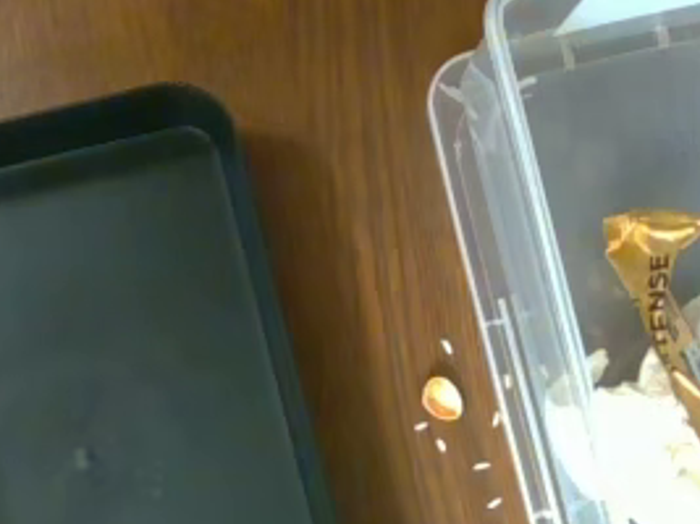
How far off is the spot at pixel <38, 6> from whoever took this picture? Tell me briefly.
Answer:
About 36.7 cm from the camera.
How far into the scene is the shallow black tray @ <38, 428>, counting from the camera? Tell me briefly.
Answer:
Around 35.8 cm.
How far does the gold wrapper @ <661, 302> lie from the point of view of this shot? Tell me briefly.
Answer:
36.0 cm or so.
I'd like the distance from the camera to the spot at pixel <486, 247>. Answer in a sentence.
Answer:
Its depth is about 37.7 cm.
how far apart the gold wrapper @ <661, 302> and the spot at pixel <620, 415>
Answer in a sentence.
Answer:
The distance is about 5.2 cm.
What depth does the camera see the spot at pixel <523, 82> at? Answer in a sentence.
Answer:
It's about 38.2 cm away.
